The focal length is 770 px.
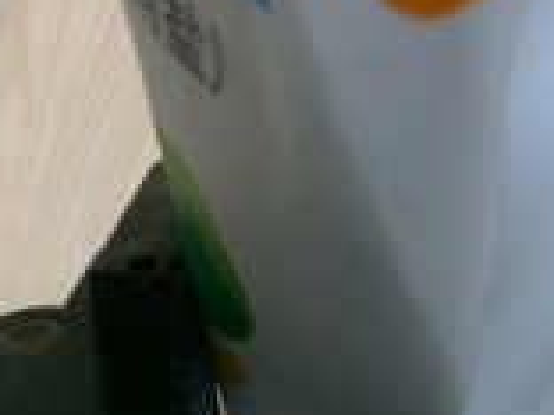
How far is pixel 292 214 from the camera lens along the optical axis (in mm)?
62

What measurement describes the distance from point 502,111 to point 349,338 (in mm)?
27

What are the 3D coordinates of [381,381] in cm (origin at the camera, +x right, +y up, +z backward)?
(0.9, -1.5, -6.9)

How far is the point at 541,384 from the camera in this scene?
2.61 inches

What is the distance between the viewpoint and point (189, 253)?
7.9 cm

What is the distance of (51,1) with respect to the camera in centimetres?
24.0

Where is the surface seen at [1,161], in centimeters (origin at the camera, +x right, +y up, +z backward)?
(-8.9, 1.5, -25.7)

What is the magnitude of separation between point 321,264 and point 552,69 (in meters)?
0.03

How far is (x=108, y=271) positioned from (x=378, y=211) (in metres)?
0.03

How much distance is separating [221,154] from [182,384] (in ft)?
0.09

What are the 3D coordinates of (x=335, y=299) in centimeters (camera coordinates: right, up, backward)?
(0.5, -0.8, -6.5)

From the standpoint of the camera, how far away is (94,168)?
310mm

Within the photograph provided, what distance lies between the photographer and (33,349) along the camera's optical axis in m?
0.07

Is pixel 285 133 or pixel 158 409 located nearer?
pixel 285 133

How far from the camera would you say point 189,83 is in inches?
2.42

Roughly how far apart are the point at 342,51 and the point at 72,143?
25.1cm

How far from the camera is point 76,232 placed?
0.32 meters

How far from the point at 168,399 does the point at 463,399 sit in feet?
0.10

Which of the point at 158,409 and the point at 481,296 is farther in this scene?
the point at 158,409

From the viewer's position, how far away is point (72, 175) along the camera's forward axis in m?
0.30

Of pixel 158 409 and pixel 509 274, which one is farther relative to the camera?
pixel 158 409
